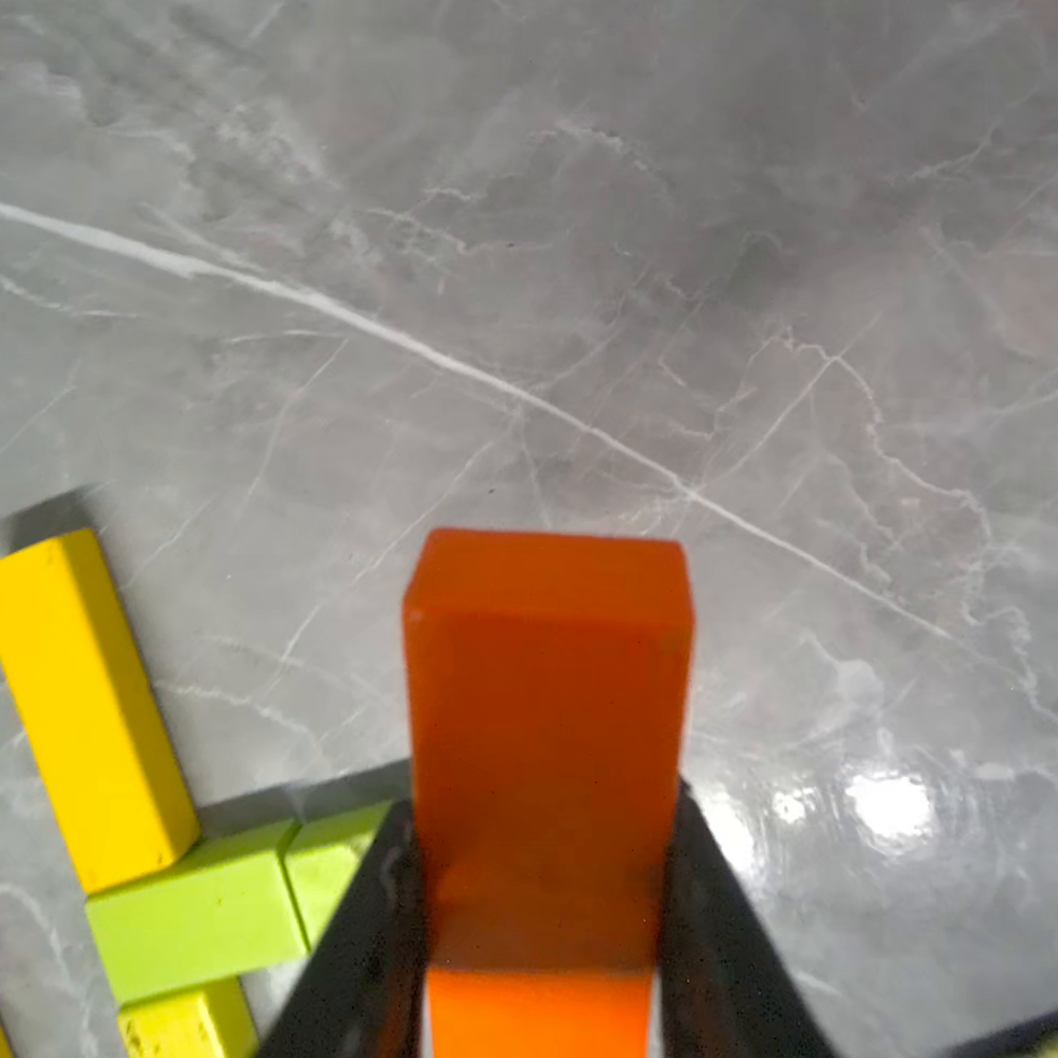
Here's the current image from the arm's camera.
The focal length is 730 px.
Work out which of the yellow-green block seen at column 198, row 922 and the orange block seen at column 549, row 626 is closer to the camera.
Answer:
orange block
Could you tell me whether the yellow-green block seen at column 198, row 922 would fit into a gap 5 centimeters wide?
Answer:
yep
How far from the yellow-green block seen at column 198, row 922 is the orange block seen at column 549, row 626? (Unit: centimetres) Digits only.
Answer:
19.5
